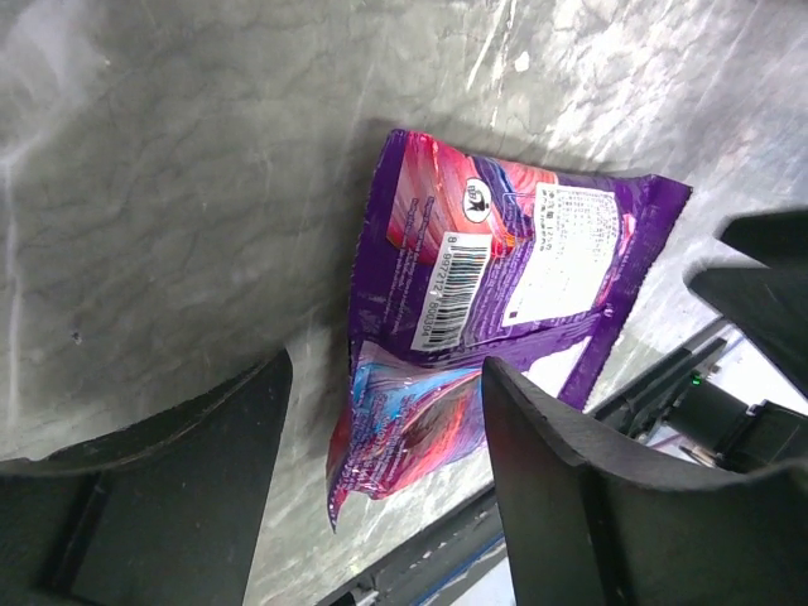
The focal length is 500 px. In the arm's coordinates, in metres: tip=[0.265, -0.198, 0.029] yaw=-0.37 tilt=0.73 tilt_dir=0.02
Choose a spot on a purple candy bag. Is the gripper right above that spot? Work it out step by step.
Purple candy bag: at (514, 261)
Spot straight below the gripper: (382, 364)
Error right in the picture ≈ 0.044 m
Error up in the picture ≈ 0.025 m
Picture right, in the arm's axes = (cos(yaw), sin(yaw)) = (cos(-0.37), sin(-0.37)) = (0.932, -0.362)
Picture up, in the arm's axes = (-sin(yaw), cos(yaw)) = (0.362, 0.932)
Move = error right × picture right + error up × picture up = 0.044 × (0.932, -0.362) + 0.025 × (0.362, 0.932) = (0.050, 0.007) m
Goal = tip + move = (0.265, -0.198) + (0.050, 0.007) = (0.315, -0.191) m
Length of the move = √(0.050² + 0.007²) = 0.050 m
Lined up (within 0.02 m)? 0.050 ≥ 0.02, so no
